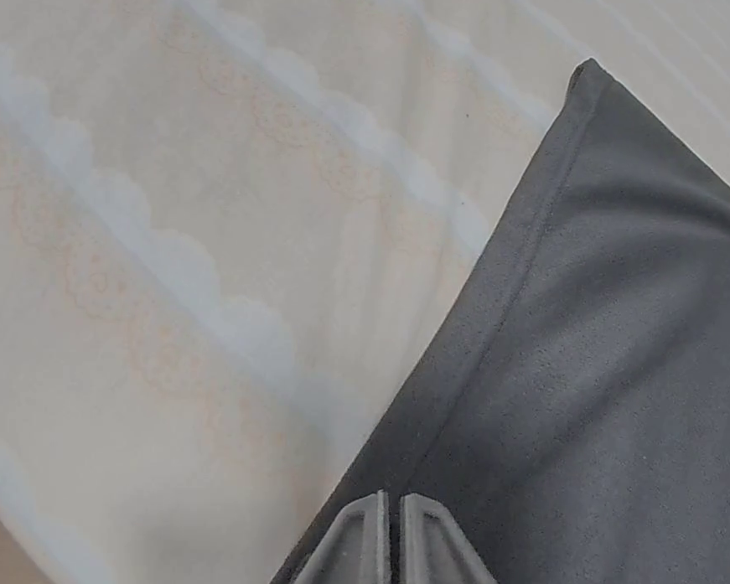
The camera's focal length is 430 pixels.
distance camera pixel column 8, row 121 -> I'd say 4.5 in.
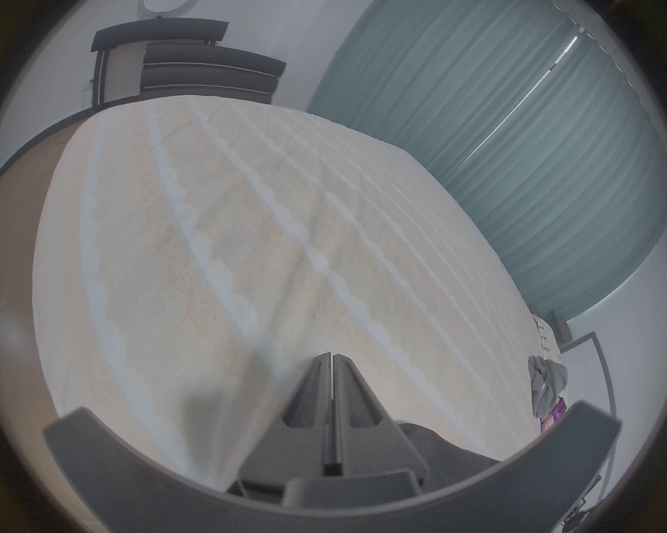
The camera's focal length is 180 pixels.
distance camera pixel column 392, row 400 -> I'd say 4.7 in.
